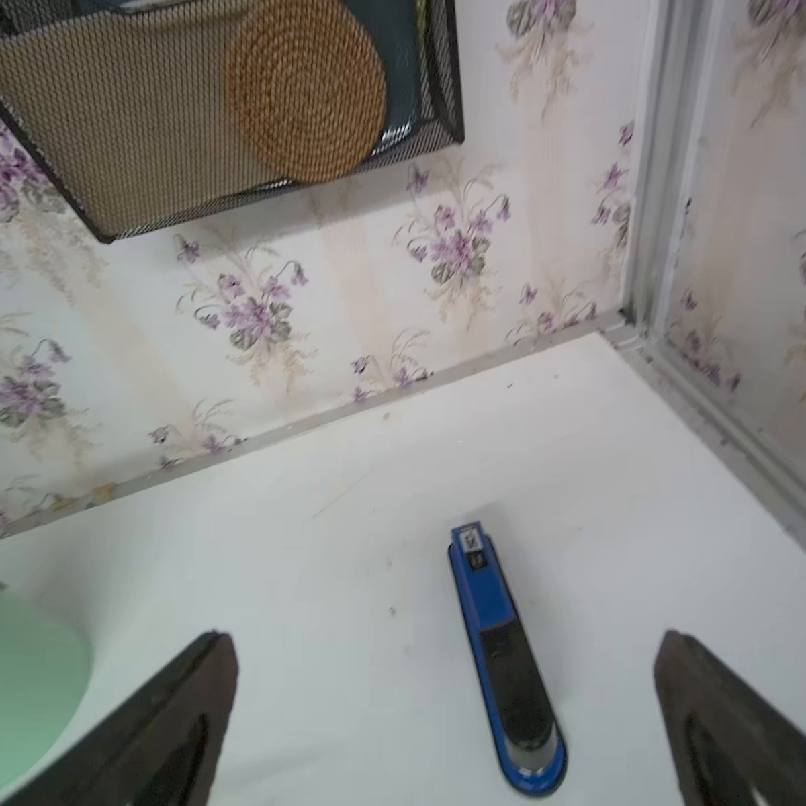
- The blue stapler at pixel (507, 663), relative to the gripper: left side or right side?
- right
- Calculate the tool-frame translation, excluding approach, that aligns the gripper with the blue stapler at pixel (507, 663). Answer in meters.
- 0.038 meters right, then 0.152 meters down
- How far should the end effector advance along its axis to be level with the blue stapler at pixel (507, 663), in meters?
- 0.106 meters
